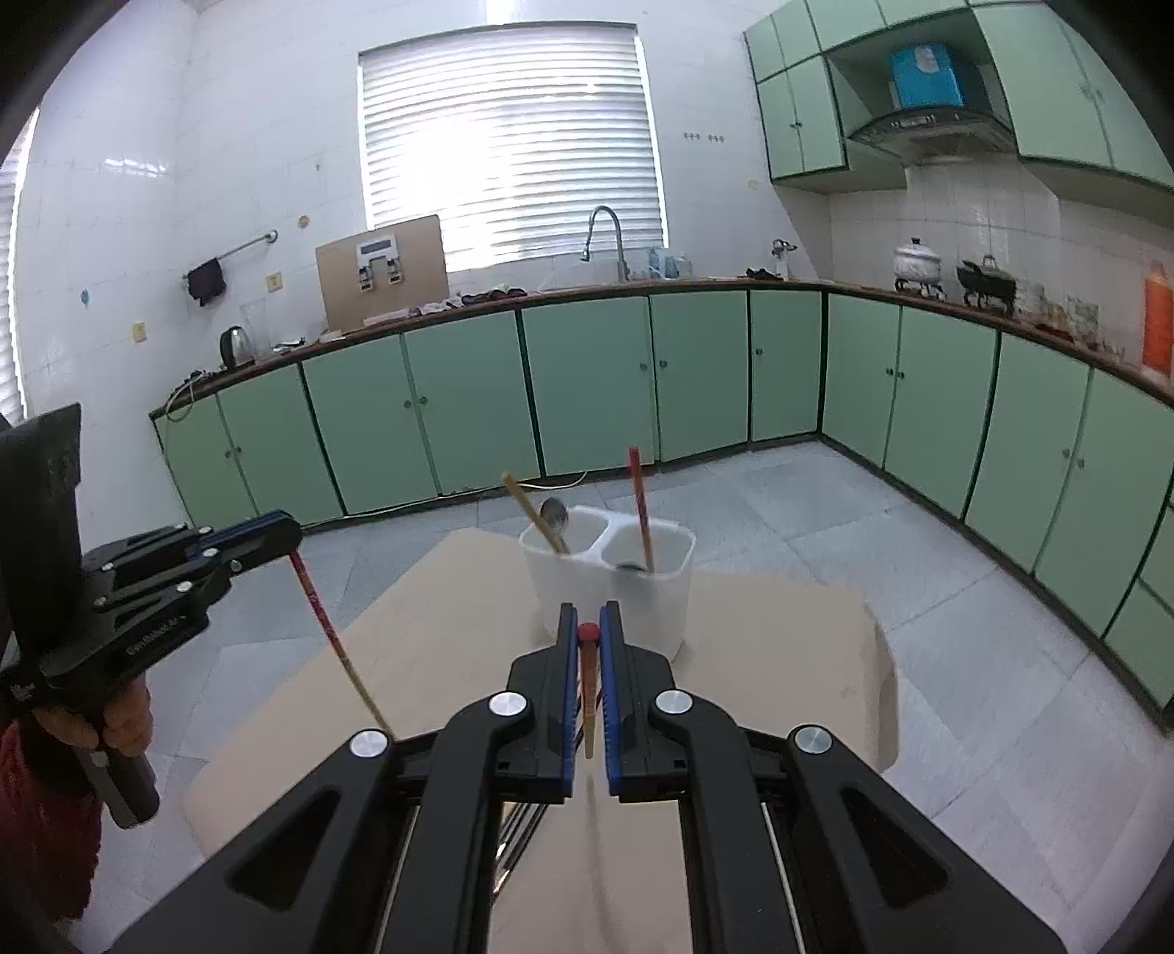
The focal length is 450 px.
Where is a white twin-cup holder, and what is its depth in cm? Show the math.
Pixel: (585, 577)
Edge pixels: (528, 565), (688, 593)
Size in the image = √((688 - 528)² + (593 - 565)²) = 162 px
Actual size ≈ 14.2 cm
Distance = focal length × actual size / size in the image = 450 × 14.2 / 162 = 39.4 cm
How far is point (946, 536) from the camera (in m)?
1.24
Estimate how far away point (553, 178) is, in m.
1.75
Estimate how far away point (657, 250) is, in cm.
198.8
